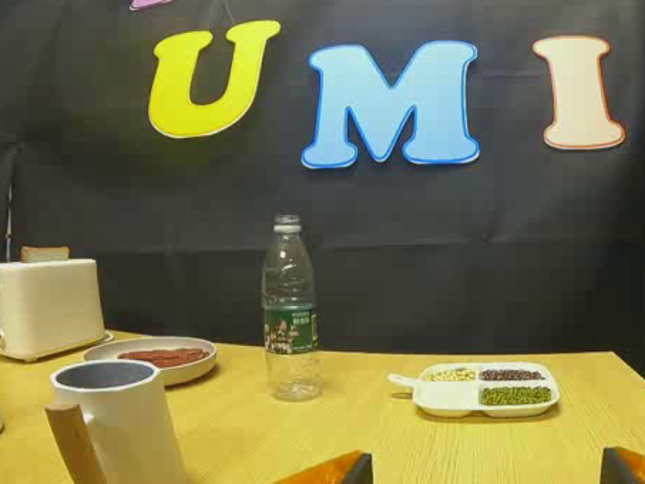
Looking at the spot at (288, 19) and the spot at (605, 212), the one further back is the spot at (288, 19).
Looking at the spot at (234, 439) and the spot at (345, 47), the one further back is the spot at (345, 47).
Looking at the spot at (279, 291) and the spot at (383, 7), the one further back is the spot at (383, 7).
Going straight from the spot at (279, 291) to the spot at (345, 47) covers 68 centimeters.
The depth of the spot at (192, 329) is 99 centimeters.
